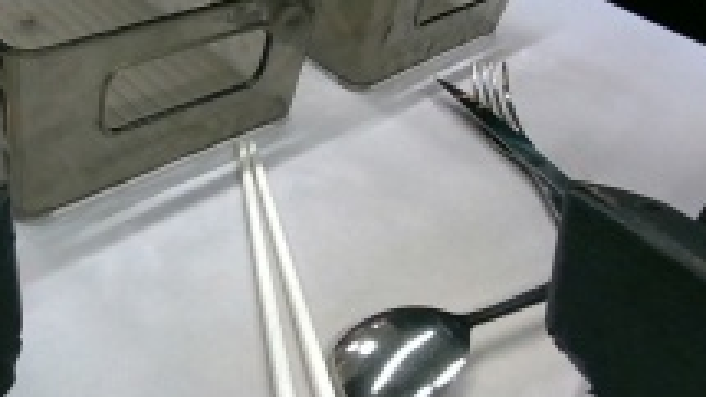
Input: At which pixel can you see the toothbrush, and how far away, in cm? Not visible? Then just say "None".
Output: None
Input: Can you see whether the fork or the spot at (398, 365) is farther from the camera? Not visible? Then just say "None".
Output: the fork
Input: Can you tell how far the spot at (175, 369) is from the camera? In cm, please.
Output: 23.0 cm
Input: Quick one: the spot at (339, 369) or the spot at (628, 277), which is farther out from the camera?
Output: the spot at (339, 369)
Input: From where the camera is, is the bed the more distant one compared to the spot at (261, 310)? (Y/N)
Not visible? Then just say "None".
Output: None
